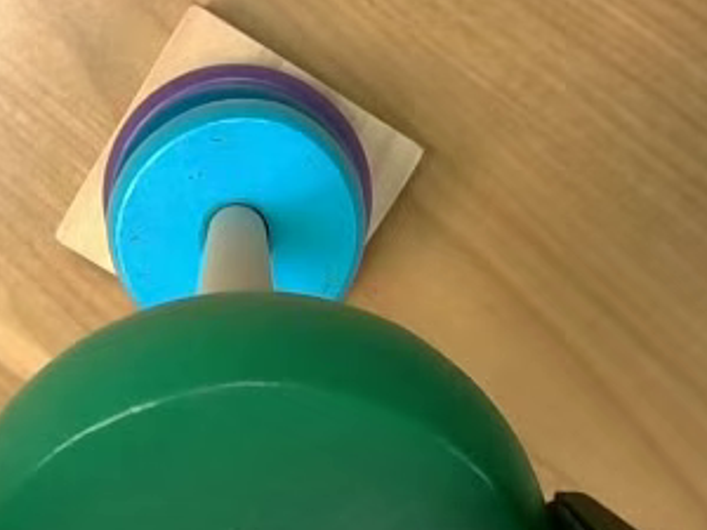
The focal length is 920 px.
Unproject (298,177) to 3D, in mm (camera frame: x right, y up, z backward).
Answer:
(-14, 21, -219)

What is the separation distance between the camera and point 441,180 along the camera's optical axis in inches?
11.92

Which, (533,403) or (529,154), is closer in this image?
(529,154)

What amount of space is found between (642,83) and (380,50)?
8.5cm

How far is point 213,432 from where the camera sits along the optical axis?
0.254ft

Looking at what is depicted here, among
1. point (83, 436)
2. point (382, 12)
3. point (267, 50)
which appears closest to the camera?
point (83, 436)

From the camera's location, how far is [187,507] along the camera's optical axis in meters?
0.08

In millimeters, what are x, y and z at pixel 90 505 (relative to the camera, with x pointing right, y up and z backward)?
(-22, -20, -77)

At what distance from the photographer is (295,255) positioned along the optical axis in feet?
0.74

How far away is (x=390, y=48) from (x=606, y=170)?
8.2 cm

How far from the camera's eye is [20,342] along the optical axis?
0.30m

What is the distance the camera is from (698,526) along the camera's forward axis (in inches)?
13.64

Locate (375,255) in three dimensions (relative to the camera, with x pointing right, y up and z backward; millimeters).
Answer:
(7, 3, -307)

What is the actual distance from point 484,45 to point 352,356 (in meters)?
0.23

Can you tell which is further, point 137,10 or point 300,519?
point 137,10

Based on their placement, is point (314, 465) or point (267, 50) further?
point (267, 50)

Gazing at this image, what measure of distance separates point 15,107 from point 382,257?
0.13 m

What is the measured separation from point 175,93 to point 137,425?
0.17m

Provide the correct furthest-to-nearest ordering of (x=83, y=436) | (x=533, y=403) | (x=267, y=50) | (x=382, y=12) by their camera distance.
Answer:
(x=533, y=403)
(x=382, y=12)
(x=267, y=50)
(x=83, y=436)

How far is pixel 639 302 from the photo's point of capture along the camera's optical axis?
1.055 ft

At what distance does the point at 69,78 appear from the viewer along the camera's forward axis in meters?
0.28

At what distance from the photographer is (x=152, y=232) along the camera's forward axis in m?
0.21

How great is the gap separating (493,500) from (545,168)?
23.2 cm
